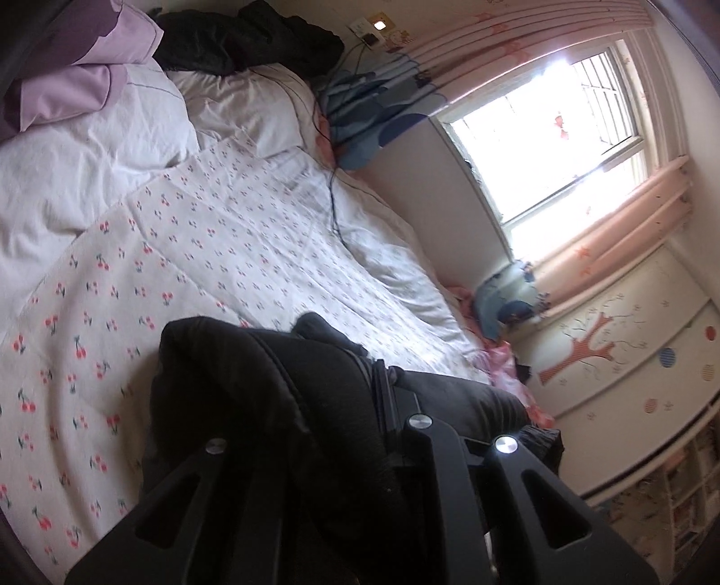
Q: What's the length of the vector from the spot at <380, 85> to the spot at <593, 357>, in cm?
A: Roughly 189.9cm in a straight line.
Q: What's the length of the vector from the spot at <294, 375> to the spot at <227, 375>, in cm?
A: Roughly 2.7cm in a straight line.
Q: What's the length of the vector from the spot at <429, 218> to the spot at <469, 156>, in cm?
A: Roughly 34.9cm in a straight line.
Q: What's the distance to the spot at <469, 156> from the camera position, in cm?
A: 104.1cm.
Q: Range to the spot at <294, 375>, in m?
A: The depth is 0.083m.
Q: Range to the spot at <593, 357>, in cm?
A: Estimated at 129.6cm.
